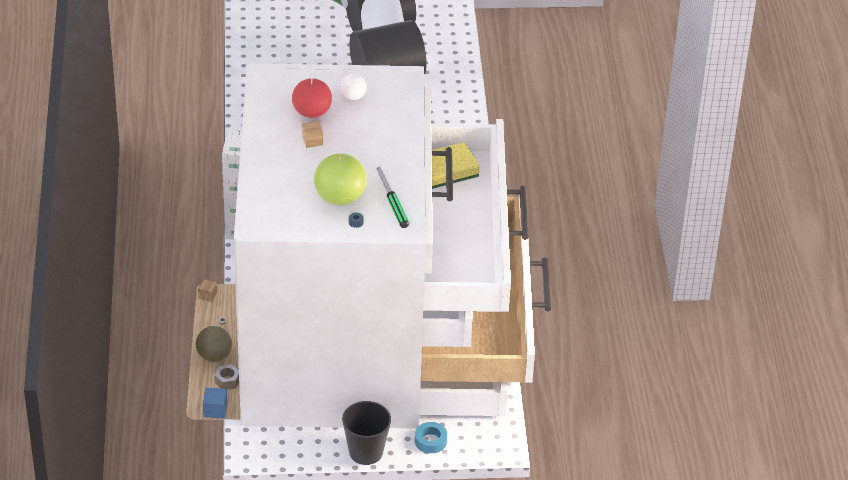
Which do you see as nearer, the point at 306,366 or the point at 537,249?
the point at 306,366

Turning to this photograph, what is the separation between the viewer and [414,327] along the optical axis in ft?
12.620

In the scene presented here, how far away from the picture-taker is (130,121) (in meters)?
5.939

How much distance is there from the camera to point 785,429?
5.248 m

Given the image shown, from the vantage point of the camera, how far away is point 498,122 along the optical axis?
408.5cm

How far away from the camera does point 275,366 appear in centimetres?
390.8

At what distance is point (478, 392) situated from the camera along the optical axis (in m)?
3.984

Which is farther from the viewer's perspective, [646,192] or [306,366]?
[646,192]

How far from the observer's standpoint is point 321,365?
3907 mm

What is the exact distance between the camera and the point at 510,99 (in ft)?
19.821

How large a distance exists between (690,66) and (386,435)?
1.618 metres

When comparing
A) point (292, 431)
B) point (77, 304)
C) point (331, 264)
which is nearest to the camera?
point (331, 264)

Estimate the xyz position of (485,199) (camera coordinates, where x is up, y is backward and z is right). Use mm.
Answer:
(69, -4040, 105)

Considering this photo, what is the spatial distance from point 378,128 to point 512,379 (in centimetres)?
47.4

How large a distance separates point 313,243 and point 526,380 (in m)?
0.480

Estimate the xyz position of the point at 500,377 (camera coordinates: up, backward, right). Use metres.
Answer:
(-0.229, -3.959, 0.127)

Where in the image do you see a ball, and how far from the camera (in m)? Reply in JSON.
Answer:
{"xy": [213, 343], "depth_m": 4.068}

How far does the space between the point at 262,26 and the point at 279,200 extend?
107.7 cm
